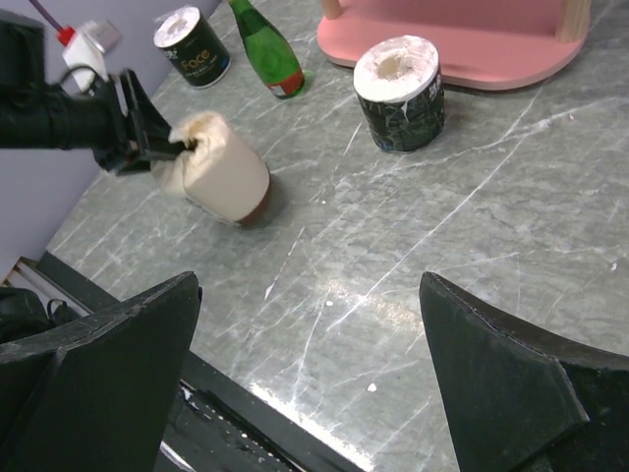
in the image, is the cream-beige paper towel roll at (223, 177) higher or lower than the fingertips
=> Higher
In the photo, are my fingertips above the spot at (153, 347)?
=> Yes
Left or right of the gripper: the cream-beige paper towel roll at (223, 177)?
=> Left
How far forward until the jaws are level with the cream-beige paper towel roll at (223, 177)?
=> Around 26.2 cm
